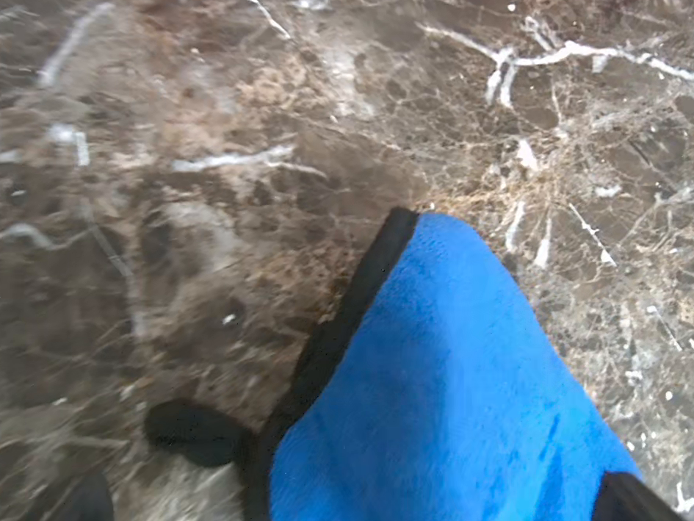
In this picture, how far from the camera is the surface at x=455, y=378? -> 5.7 in from the camera.
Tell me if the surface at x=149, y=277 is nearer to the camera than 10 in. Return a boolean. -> True
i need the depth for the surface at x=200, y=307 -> Maybe 7.2 in.
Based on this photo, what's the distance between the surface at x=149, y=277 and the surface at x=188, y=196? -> approx 1.2 in
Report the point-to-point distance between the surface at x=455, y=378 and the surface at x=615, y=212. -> They're about 5.9 in apart.
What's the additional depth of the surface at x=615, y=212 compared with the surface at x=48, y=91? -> It's 2.4 in deeper.
